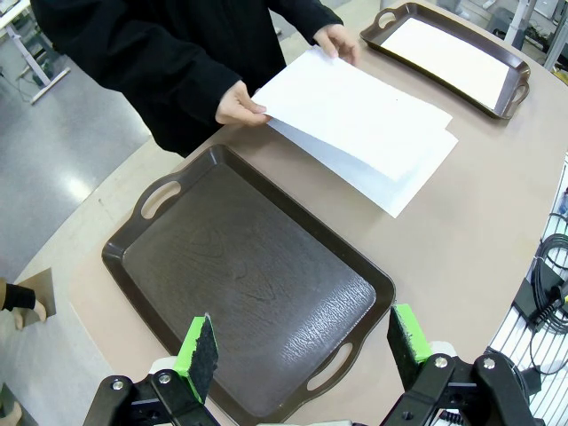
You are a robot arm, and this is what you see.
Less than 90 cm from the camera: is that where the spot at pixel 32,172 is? No
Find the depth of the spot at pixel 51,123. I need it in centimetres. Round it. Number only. 204
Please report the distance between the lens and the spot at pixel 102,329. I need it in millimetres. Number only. 450
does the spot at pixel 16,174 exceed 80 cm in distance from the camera Yes
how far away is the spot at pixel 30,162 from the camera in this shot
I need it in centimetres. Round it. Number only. 189
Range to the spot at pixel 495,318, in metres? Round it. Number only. 0.40
